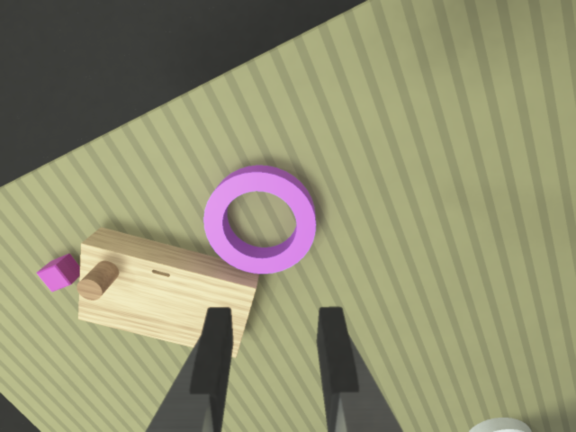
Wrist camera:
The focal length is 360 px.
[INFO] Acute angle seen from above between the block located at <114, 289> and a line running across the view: 15°
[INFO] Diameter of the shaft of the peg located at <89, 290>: 1.0 inches
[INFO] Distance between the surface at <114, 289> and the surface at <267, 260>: 6.7 inches
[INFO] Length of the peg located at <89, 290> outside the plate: 1.4 inches
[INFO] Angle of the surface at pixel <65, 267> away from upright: 1°
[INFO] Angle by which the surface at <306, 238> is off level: 0°
